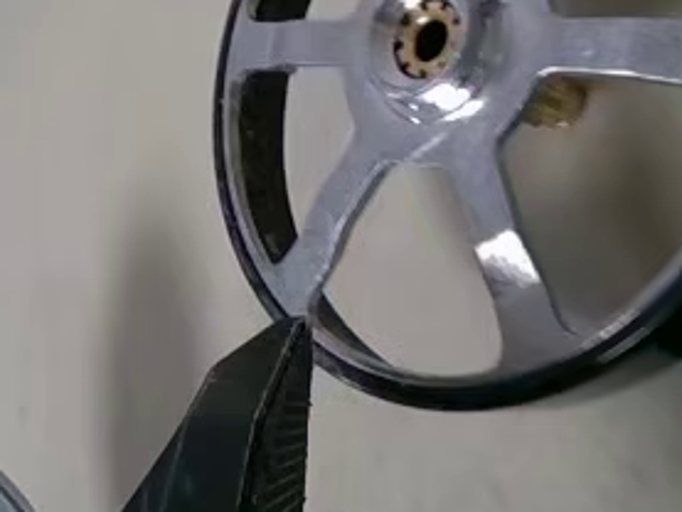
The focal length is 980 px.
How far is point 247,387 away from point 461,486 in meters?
0.06

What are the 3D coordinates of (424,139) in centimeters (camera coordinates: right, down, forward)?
(1.0, -1.4, 11.1)

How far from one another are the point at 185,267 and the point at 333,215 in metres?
0.14

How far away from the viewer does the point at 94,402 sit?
0.29 meters

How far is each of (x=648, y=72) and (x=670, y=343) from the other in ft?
0.09

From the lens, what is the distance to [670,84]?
0.10 metres

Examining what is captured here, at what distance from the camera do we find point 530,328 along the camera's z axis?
3.71 inches

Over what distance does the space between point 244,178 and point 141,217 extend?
145mm

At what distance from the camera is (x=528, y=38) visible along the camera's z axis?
0.10 m

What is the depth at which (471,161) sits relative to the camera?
10.5 cm

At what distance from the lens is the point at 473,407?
0.10 meters

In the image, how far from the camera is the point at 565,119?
11.2 centimetres

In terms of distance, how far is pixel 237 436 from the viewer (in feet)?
0.26

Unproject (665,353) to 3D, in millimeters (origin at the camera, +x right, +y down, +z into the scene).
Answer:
(30, 9, 87)

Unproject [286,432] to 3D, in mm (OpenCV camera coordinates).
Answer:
(-5, 15, 87)

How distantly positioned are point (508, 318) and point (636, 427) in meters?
0.02

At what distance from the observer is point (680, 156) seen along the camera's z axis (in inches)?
3.99
